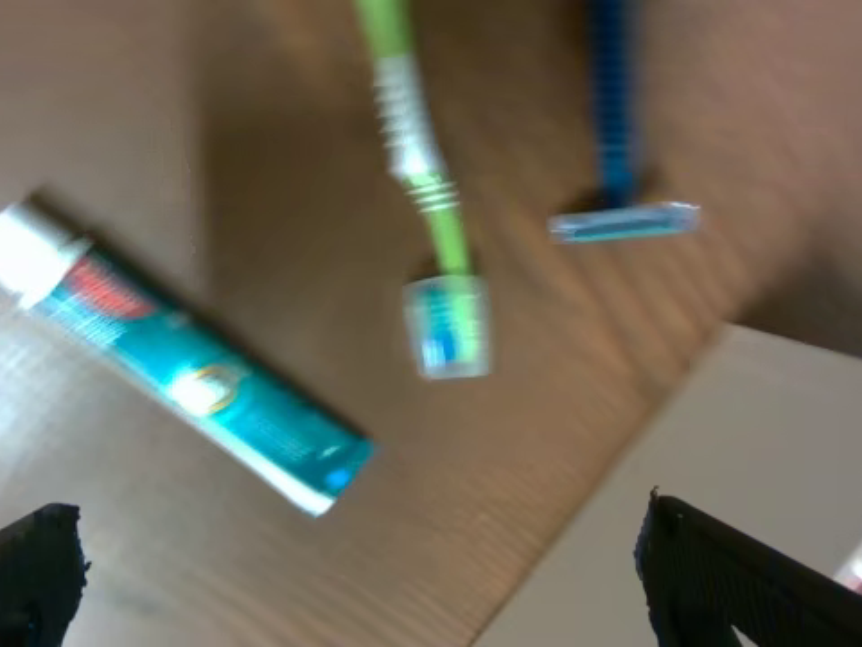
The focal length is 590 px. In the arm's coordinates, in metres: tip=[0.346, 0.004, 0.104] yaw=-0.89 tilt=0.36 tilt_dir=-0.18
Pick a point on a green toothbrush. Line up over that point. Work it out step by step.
Green toothbrush: pixel (446, 302)
Going straight down, the gripper lands at: (256, 348)
Offset right in the image ≈ 0.065 m
Offset up in the image ≈ 0.015 m
Image right, in the arm's axes = (cos(yaw), sin(yaw)) = (cos(-0.89), sin(-0.89)) = (0.629, -0.777)
Image up, in the arm's axes = (-sin(yaw), cos(yaw)) = (0.777, 0.629)
Move = offset right * image right + offset up * image up = 0.065 * (0.629, -0.777) + 0.015 * (0.777, 0.629) = (0.053, -0.041) m
New position = tip + move = (0.346, 0.004) + (0.053, -0.041) = (0.399, -0.037) m
Length of the move = sqrt(0.053^2 + (-0.041)^2) = 0.067 m
Lined up before the move (within 0.02 m)? 0.067 >= 0.02, so no
